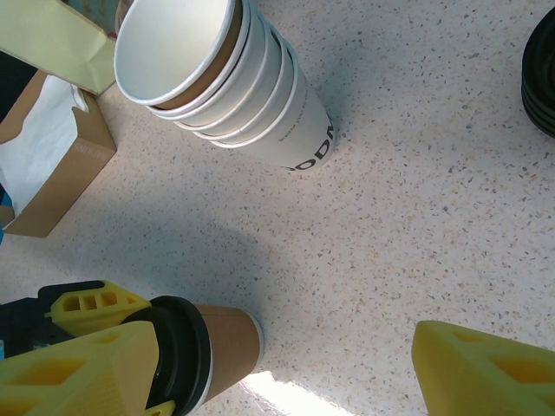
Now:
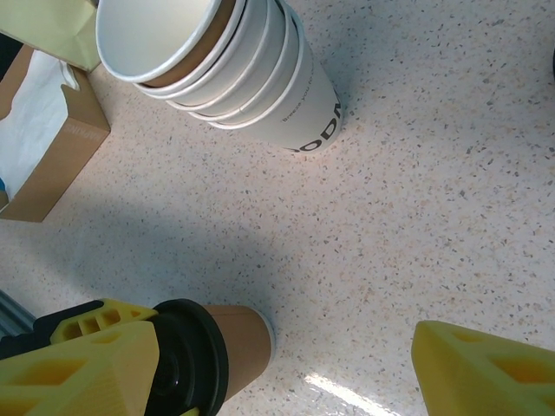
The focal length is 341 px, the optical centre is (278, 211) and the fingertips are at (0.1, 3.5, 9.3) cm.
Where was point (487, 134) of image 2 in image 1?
[467, 155]
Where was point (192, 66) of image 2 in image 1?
[198, 91]
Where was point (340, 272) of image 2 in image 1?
[333, 284]
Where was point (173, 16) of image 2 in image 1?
[183, 47]
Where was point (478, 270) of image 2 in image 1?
[461, 281]
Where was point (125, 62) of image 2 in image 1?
[138, 87]
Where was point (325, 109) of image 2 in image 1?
[319, 131]
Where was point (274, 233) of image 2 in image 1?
[271, 247]
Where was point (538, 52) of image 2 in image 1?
[510, 82]
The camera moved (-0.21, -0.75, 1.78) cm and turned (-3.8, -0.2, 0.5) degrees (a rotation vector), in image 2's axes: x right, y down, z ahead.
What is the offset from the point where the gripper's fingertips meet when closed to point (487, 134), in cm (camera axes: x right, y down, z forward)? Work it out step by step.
Match in image 1: (467, 155)
Lens distortion: small, but the point shifts too little to triangulate reliably
Depth ≈ 24.0 cm
Right of the camera ≈ 14.9 cm
Down from the camera ≈ -5.5 cm
From the fingertips = (right, down, depth) - fingertips = (14.9, -5.5, 24.0) - (0.1, 3.5, 9.3) = (14.8, -9.0, 14.7) cm
Between the fingers? no
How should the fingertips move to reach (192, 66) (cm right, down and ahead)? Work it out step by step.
Match in image 1: (198, 91)
Lens distortion: small
Without the rotation = (198, 91) rotated by (3.8, 0.2, -0.5) degrees = (196, 66)
Disparity in x = 196 - 192 = 4 px, too small to triangulate
Depth ≈ 15.4 cm
Right of the camera = (x - centre x) · depth / focal length = (192 - 278) · 15.4 / 341 = -3.9 cm
Down from the camera = (y - centre y) · depth / focal length = (66 - 211) · 15.4 / 341 = -6.5 cm
From the fingertips = (right, down, depth) - fingertips = (-3.9, -6.5, 15.4) - (0.1, 3.5, 9.3) = (-4.0, -10.0, 6.1) cm
Between the fingers? no
